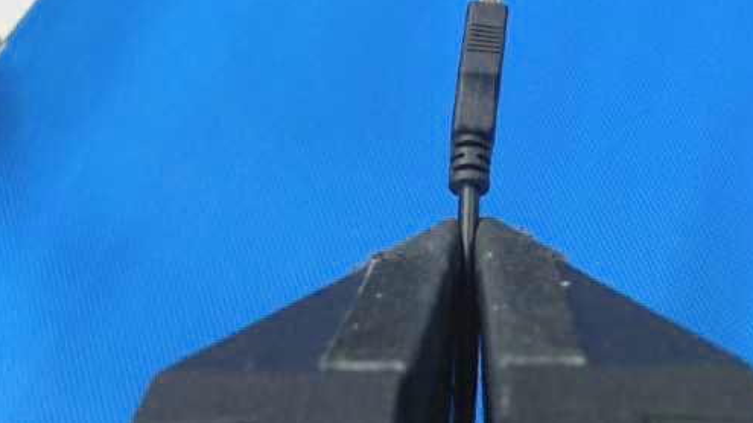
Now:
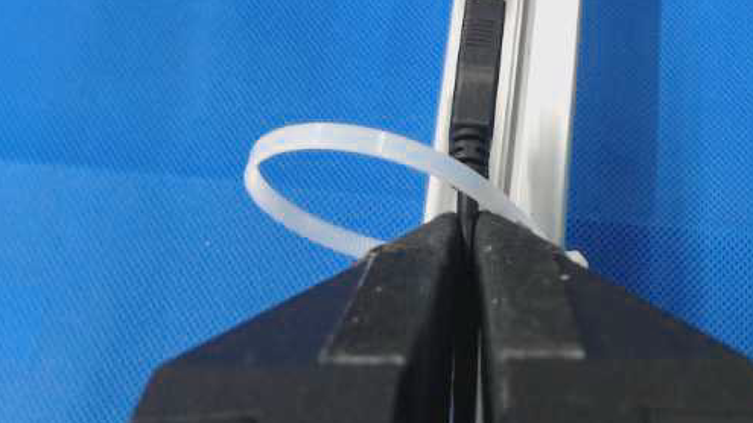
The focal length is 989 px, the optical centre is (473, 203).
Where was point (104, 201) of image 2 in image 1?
out of view
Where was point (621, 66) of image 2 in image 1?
out of view
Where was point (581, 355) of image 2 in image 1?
on the gripper
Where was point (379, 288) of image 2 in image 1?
on the gripper
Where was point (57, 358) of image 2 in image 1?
out of view
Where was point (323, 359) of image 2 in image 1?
on the gripper
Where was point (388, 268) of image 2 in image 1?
on the gripper
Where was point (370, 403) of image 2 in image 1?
on the gripper
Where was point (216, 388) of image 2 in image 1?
on the gripper
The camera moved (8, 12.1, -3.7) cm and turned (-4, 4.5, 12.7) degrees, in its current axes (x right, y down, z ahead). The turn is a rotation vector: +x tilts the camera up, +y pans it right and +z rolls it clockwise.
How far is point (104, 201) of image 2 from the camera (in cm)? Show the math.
Match in image 1: out of view, so can't triangulate
Depth by eye ~ 23.4 cm
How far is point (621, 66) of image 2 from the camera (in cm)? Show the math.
Match in image 1: out of view, so can't triangulate
Depth by eye ~ 25.4 cm
